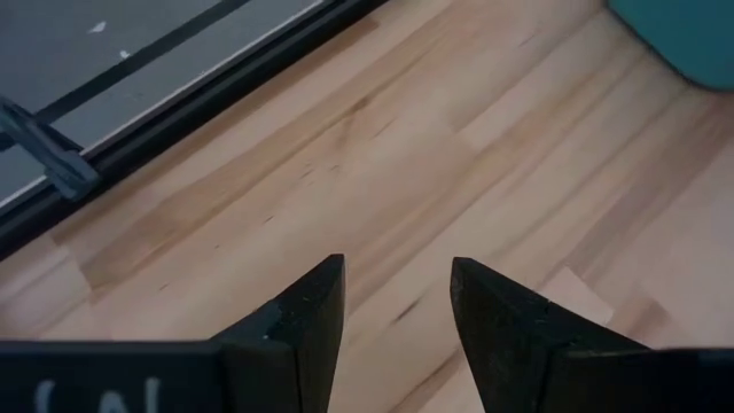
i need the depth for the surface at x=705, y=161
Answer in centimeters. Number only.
27.3
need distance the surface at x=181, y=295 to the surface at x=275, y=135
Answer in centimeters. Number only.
12.8
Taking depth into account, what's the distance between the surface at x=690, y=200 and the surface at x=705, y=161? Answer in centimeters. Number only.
3.7
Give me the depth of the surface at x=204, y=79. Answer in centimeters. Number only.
27.4
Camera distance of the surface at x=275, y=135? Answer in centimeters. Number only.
27.9
